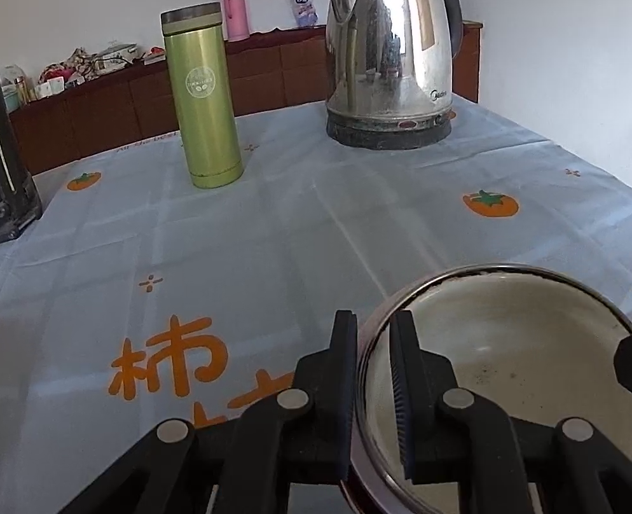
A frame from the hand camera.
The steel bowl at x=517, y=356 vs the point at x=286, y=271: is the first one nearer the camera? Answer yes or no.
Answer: yes
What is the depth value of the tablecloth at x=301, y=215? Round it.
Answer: 33cm
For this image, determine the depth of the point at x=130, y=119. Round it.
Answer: 186cm
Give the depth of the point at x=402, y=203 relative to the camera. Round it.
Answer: 33cm
